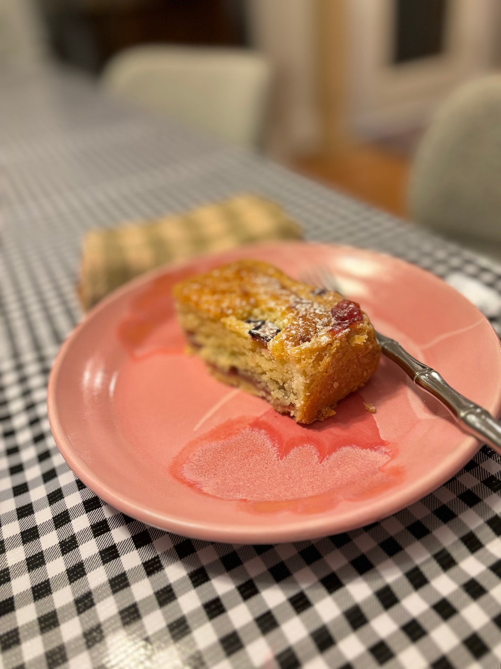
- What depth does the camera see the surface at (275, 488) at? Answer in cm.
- I'd say 60.6 centimetres.
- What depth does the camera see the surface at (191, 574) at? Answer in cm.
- I'd say 60.2 centimetres.
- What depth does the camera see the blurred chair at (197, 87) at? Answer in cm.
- I'd say 184.0 centimetres.
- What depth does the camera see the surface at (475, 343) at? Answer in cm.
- I'd say 67.1 centimetres.
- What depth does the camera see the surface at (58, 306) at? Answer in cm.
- I'd say 96.9 centimetres.
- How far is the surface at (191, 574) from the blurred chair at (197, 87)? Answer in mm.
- I'd say 1510 millimetres.
